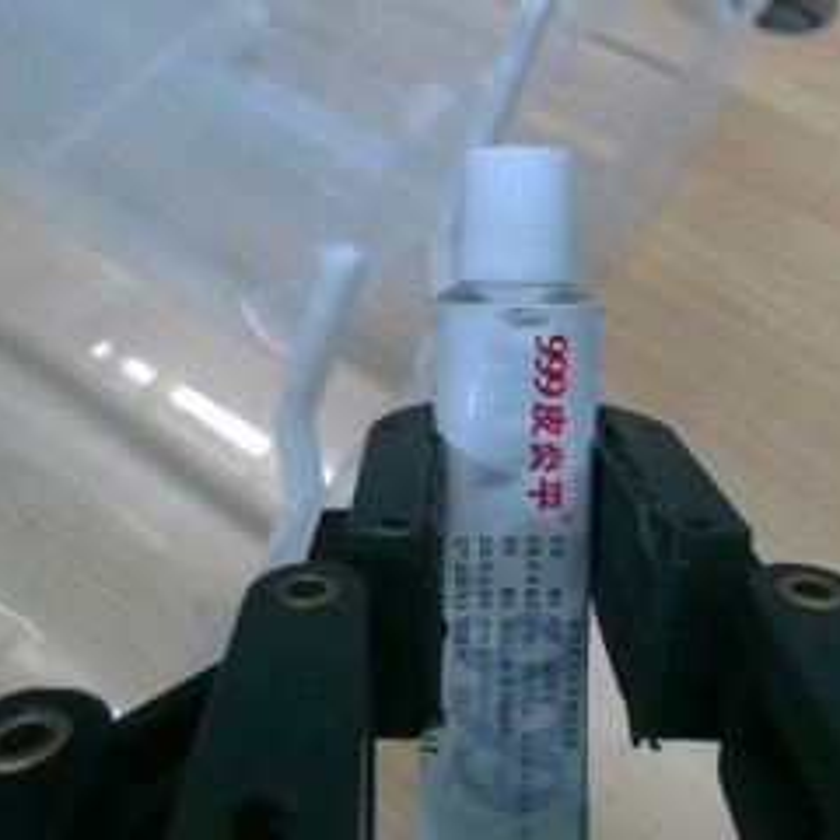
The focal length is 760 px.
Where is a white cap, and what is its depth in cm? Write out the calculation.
Pixel: (516, 187)
Endpoints: (516, 148), (516, 281)
Apparent span = 281 - 148 = 133 px
Actual span ≈ 1.6 cm
Depth = focal length × actual span / apparent span = 760 × 1.6 / 133 = 9.1 cm
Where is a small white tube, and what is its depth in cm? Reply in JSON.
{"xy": [516, 351], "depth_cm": 8.9}
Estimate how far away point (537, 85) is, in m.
0.351
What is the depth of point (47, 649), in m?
0.254
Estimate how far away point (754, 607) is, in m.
0.069
